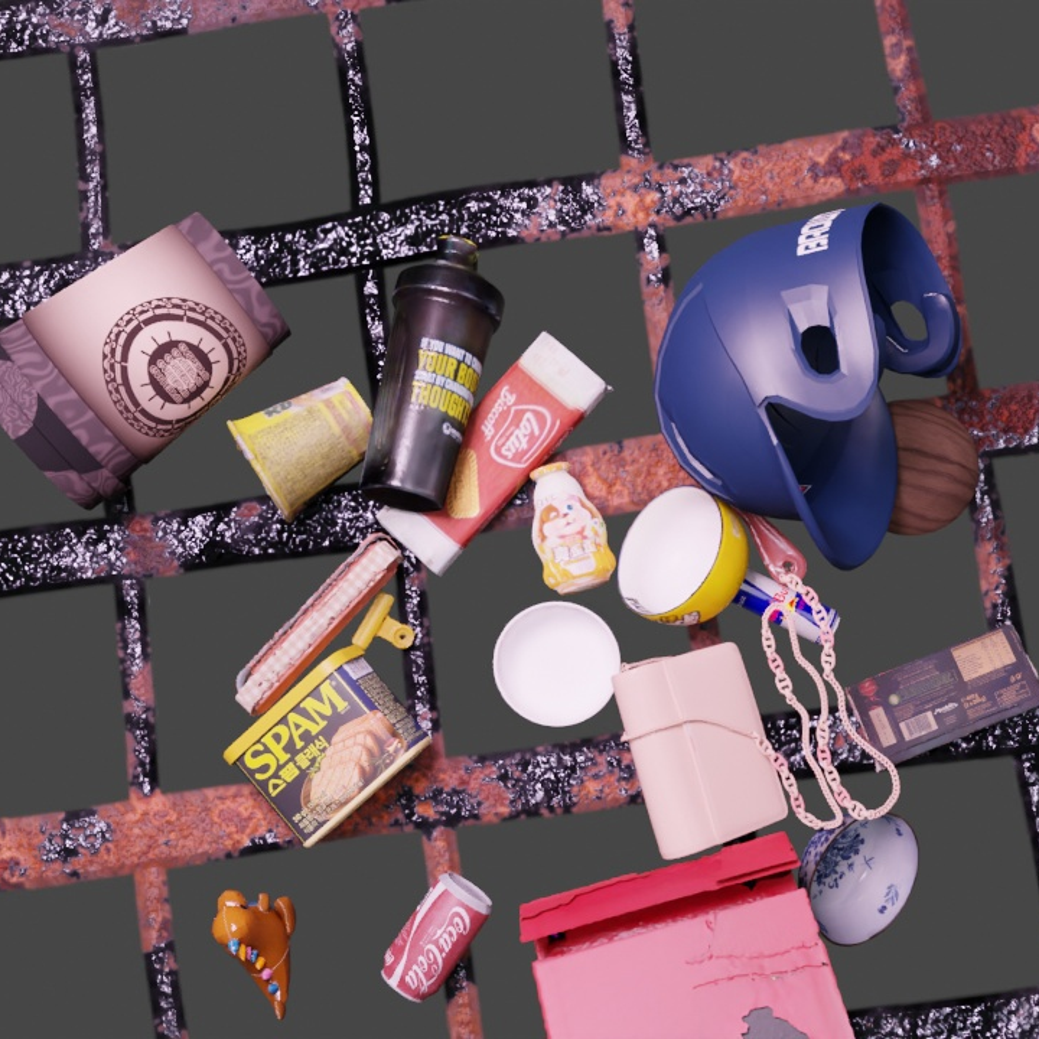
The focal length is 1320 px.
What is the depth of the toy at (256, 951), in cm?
107.8
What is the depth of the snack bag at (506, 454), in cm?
114.8
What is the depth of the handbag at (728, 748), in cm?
103.4
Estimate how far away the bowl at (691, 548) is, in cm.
110.2
